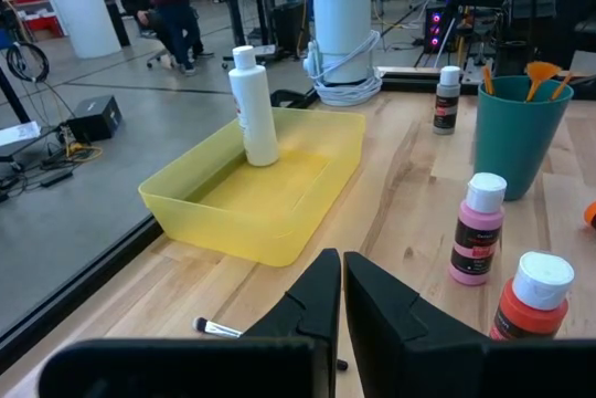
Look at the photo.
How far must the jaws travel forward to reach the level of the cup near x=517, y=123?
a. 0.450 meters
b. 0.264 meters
b.
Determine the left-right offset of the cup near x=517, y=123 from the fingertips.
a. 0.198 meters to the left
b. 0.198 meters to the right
b.
